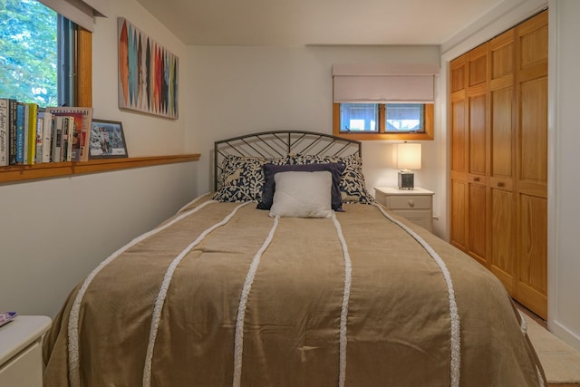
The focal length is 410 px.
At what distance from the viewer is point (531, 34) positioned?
261 centimetres

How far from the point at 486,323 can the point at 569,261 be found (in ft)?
4.09

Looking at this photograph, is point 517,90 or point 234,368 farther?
point 517,90

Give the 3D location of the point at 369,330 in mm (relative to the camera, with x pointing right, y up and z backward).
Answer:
(266, -459, -1363)

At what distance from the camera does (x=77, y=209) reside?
1.99 metres

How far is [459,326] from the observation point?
1.34 meters

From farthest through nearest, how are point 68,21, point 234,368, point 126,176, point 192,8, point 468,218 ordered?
point 468,218, point 192,8, point 126,176, point 68,21, point 234,368

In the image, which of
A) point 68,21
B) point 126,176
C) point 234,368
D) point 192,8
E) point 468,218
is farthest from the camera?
point 468,218

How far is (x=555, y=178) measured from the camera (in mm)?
2324

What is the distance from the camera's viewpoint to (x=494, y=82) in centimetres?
306

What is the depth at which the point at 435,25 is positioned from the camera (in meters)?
3.37

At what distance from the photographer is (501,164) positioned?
2.99 metres

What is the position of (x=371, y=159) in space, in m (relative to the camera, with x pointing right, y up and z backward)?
(0.81, 0.34, -4.07)

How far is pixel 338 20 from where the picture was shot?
321cm

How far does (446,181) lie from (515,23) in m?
1.57

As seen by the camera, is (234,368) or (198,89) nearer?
(234,368)

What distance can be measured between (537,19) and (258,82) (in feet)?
7.72

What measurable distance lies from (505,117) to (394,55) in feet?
4.63

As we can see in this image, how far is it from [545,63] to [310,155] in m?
2.05

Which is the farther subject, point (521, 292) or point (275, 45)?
point (275, 45)

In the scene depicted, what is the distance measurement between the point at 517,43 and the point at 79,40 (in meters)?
2.74

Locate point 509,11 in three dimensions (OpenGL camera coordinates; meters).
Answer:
(1.50, 1.24, -2.77)

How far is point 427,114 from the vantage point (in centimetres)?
409
